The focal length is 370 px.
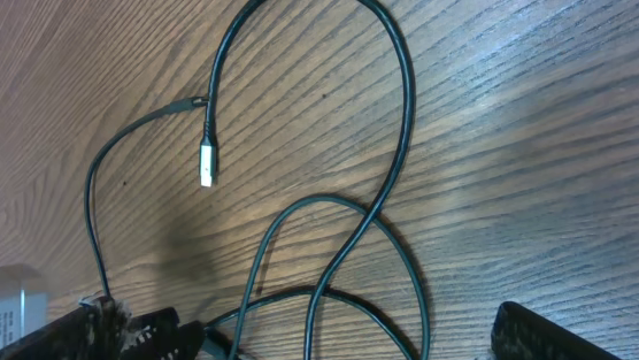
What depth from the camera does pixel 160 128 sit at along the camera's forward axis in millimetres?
269

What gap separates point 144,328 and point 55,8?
0.26 m

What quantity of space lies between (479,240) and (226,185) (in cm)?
15.8

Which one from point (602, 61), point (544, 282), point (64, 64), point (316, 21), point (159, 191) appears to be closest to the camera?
point (602, 61)

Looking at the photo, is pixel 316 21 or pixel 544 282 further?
pixel 316 21

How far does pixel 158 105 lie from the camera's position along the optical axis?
265mm

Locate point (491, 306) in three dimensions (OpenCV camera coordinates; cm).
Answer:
(8.4, 6.2, 18.3)

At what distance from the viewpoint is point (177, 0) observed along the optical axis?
0.23 m

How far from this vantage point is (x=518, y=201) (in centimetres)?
16.7

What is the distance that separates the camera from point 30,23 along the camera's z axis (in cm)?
32.0

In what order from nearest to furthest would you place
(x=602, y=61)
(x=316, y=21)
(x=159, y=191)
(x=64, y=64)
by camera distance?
(x=602, y=61) → (x=316, y=21) → (x=159, y=191) → (x=64, y=64)

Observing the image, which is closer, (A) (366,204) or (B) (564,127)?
(B) (564,127)

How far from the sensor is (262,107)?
0.22m

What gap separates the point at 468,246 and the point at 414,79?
0.277 feet

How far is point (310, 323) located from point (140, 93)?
7.96 inches

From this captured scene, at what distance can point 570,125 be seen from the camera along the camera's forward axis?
151 mm

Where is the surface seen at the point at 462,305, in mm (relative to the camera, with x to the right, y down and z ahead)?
(73, 64, 189)

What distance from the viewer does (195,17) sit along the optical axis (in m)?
0.23

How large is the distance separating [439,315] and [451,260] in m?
0.03

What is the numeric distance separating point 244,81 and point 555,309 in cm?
20.1

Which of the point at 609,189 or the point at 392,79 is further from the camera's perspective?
the point at 392,79

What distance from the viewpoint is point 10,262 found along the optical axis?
460 millimetres

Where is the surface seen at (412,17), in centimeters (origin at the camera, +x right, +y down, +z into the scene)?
(4.2, -7.4, 17.1)
